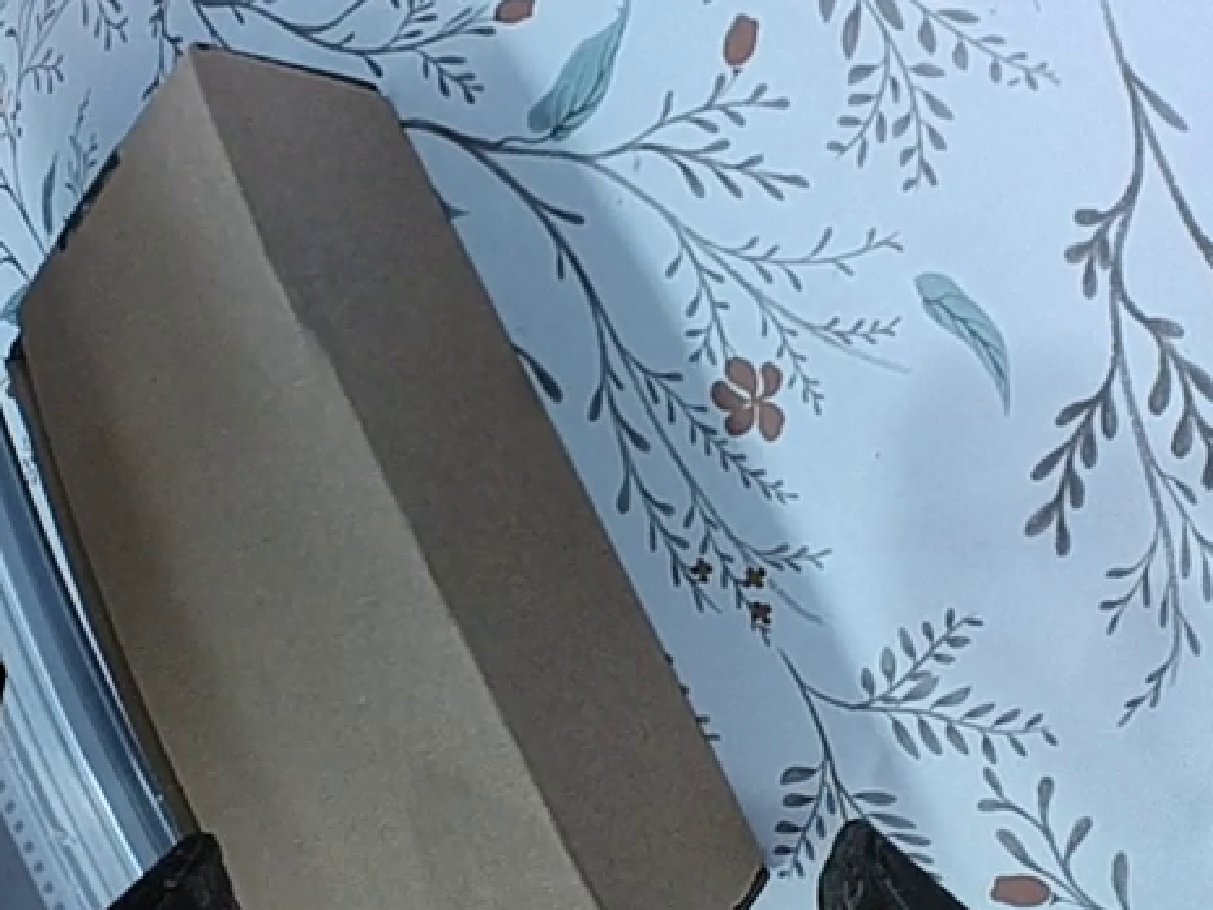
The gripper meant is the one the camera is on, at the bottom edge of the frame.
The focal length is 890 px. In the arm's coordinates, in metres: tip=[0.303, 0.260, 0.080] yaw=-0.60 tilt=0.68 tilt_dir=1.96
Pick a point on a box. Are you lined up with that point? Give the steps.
Box: at (387, 655)
Where the gripper would land if lowered straight down: (745, 684)
Offset right in the image ≈ -0.039 m
Offset up in the image ≈ 0.015 m
Image right, in the arm's axes = (cos(yaw), sin(yaw)) = (cos(-0.60), sin(-0.60)) = (0.825, -0.565)
Image up, in the arm's axes = (-sin(yaw), cos(yaw)) = (0.565, 0.825)
Move = offset right × image right + offset up × image up = -0.039 × (0.825, -0.565) + 0.015 × (0.565, 0.825) = (-0.024, 0.034) m
Goal = tip + move = (0.303, 0.260) + (-0.024, 0.034) = (0.279, 0.294) m
Length of the move = √((-0.024)² + 0.034²) = 0.042 m
Lined up (within 0.02 m)? 0.042 ≥ 0.02, so no
